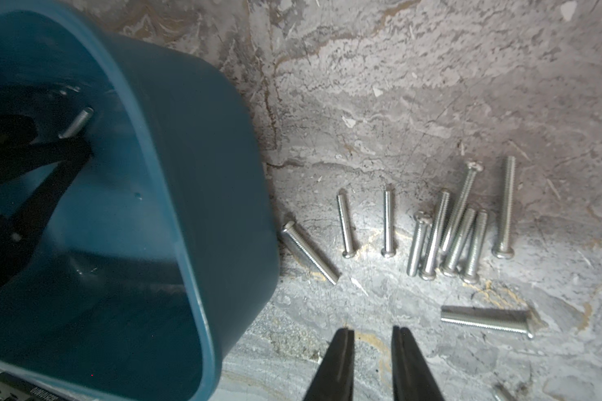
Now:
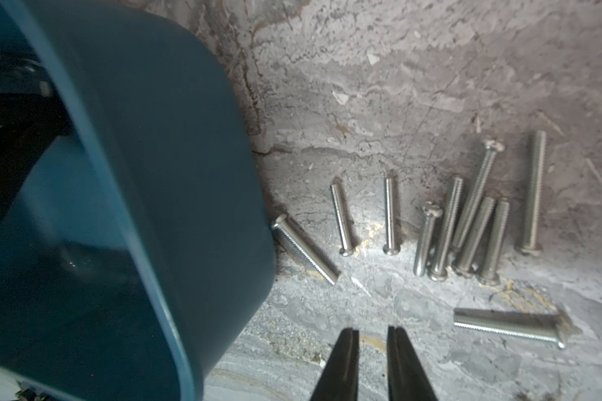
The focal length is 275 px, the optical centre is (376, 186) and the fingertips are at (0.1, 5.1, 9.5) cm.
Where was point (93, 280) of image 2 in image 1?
[98, 285]
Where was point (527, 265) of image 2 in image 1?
[502, 267]
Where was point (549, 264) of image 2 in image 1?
[520, 266]
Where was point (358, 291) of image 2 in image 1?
[356, 291]
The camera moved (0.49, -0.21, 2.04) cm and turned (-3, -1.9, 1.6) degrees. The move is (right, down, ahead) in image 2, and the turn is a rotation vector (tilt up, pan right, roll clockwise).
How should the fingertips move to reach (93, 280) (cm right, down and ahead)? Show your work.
In image 1: (98, 285)
Lens distortion: small
Without the rotation = (98, 285) rotated by (3, 1.9, -1.6) degrees = (123, 273)
Disparity in x = 123 - 93 = 30 px
Pixels from centre = 123 - 376 = -253 px
Depth = (focal length * move right - pixels from centre * move ahead) / disparity = (275 * 0.49 - (-253) * 2.04) / 30 = (134.75 - (-516.12)) / 30 = 650.87 / 30 = 21.7 cm
Right of the camera ≈ -22.4 cm
Down from the camera ≈ 7.0 cm
Offset = (right, down, depth) - fingertips = (-22.4, 7.0, 21.7) - (0.1, 5.1, 9.5) = (-22.5, 1.9, 12.2) cm
Between the fingers? no
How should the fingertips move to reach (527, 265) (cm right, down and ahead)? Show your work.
In image 1: (502, 267)
Lens distortion: small
Without the rotation = (502, 267) rotated by (3, 1.9, -1.6) degrees = (513, 249)
Disparity in y = 249 - 265 = -16 px
Pixels from centre = 249 - 186 = 63 px
Depth = (focal length * move down - pixels from centre * move ahead) / disparity = (275 * (-0.21) - 63 * 2.04) / (-16) = (-57.75 - 128.52) / (-16) = -186.27 / (-16) = 11.6 cm
Right of the camera ≈ 6.4 cm
Down from the camera ≈ 3.2 cm
Offset = (right, down, depth) - fingertips = (6.4, 3.2, 11.6) - (0.1, 5.1, 9.5) = (6.3, -1.9, 2.1) cm
Between the fingers? no
